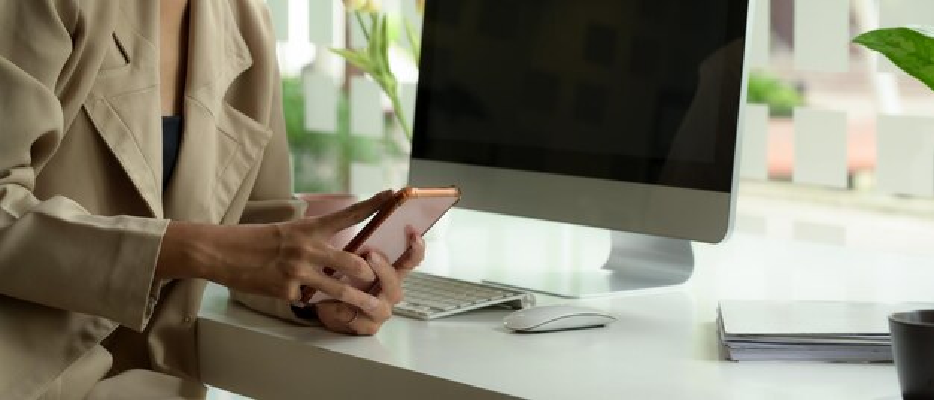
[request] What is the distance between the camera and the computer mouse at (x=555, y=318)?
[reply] 1.98 metres
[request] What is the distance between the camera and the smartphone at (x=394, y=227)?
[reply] 1.97 metres
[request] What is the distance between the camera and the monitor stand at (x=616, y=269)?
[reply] 2.32 metres
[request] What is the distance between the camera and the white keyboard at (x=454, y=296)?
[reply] 2.11 metres
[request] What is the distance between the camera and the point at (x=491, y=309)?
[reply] 2.10 metres
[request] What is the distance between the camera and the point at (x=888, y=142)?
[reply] 2.69 metres
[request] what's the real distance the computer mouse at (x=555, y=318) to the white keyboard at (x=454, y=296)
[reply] 0.16 metres
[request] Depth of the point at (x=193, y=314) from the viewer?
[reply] 2.10 metres
